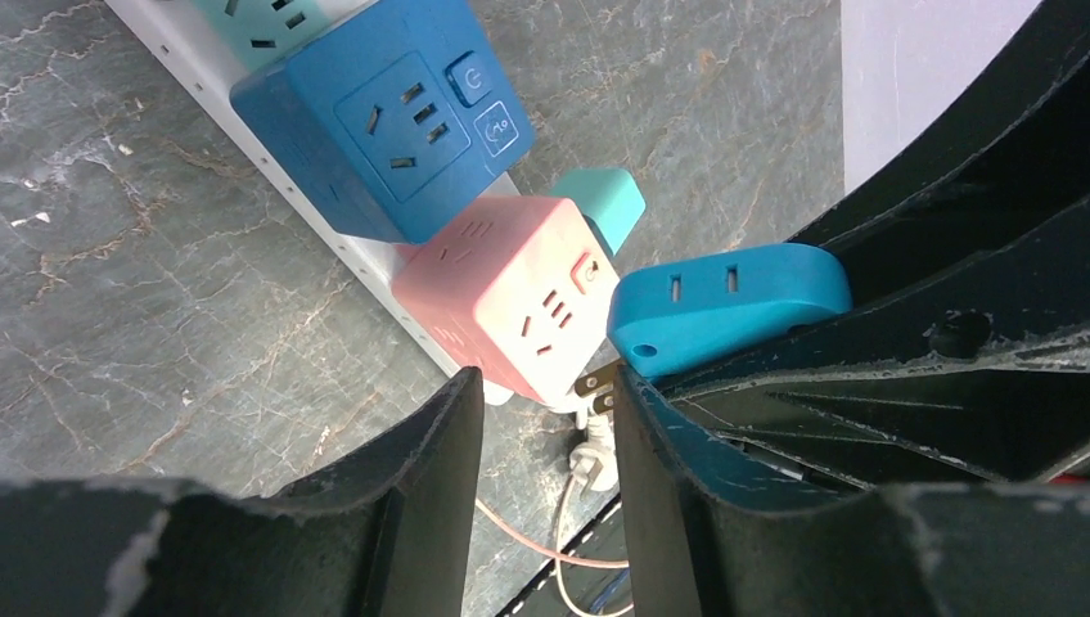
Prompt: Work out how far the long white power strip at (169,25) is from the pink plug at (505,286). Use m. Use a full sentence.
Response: The actual distance between the long white power strip at (169,25) and the pink plug at (505,286) is close to 0.126 m.

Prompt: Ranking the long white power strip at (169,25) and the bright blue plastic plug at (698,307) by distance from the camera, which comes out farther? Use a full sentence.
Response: As for the long white power strip at (169,25) and the bright blue plastic plug at (698,307), the farther away is the long white power strip.

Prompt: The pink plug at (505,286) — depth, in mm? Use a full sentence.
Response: From the lens, the pink plug at (505,286) is about 189 mm away.

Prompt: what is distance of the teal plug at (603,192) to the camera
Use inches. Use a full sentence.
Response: The teal plug at (603,192) lies at roughly 9.4 in from the camera.

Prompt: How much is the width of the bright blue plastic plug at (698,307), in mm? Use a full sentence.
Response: The real width of the bright blue plastic plug at (698,307) is roughly 22 mm.

